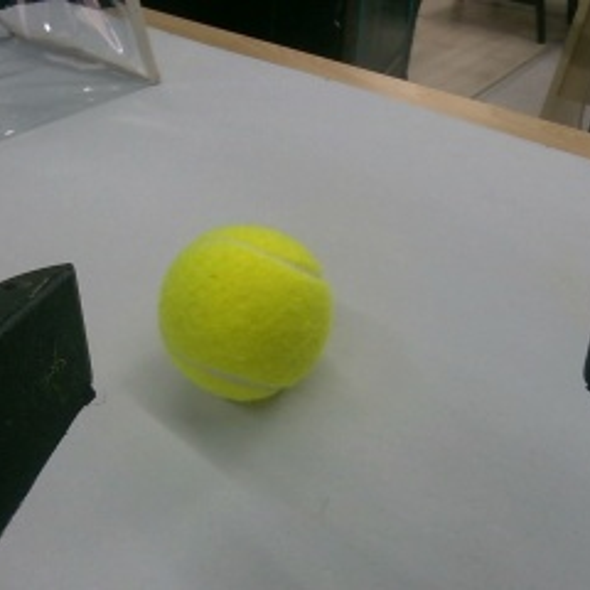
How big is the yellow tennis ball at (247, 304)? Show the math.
Actual size: about 6.2 cm
Edges: (205, 389), (283, 233)
Apparent size = sqrt((283 - 205)^2 + (389 - 233)^2) = 174 px
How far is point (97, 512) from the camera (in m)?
0.178
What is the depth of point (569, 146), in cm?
39.7
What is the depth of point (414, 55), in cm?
242.9
